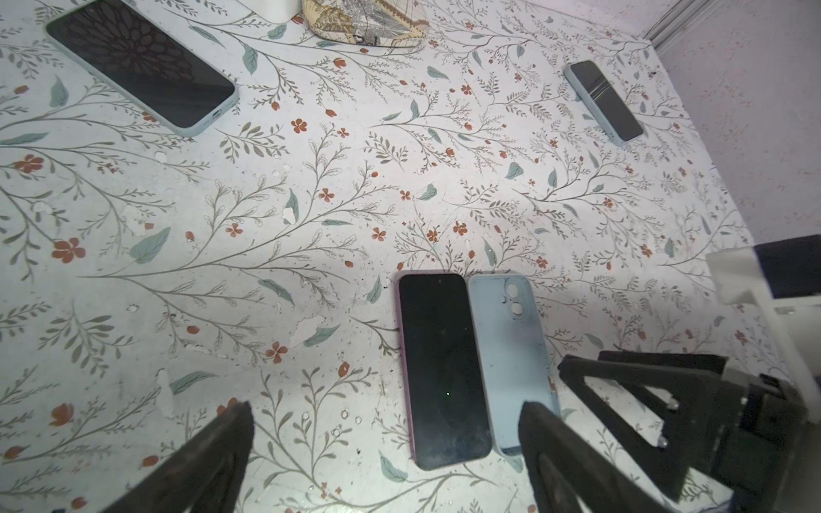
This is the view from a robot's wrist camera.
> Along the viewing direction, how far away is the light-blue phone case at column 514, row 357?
about 275 mm
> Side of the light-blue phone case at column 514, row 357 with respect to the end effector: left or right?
right
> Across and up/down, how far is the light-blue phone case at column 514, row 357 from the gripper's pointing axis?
right: 119 mm; down: 119 mm
